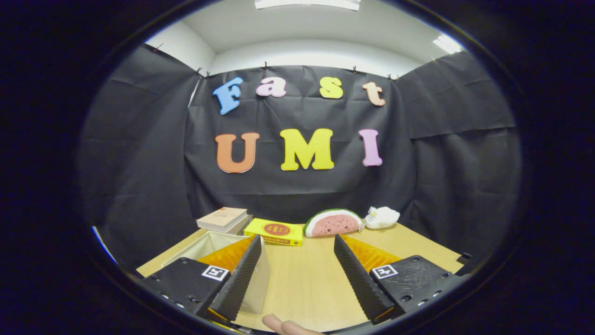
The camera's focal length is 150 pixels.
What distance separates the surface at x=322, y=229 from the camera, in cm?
66.0 centimetres
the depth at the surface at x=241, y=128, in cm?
102.7 centimetres
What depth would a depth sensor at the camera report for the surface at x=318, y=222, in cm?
67.0 centimetres
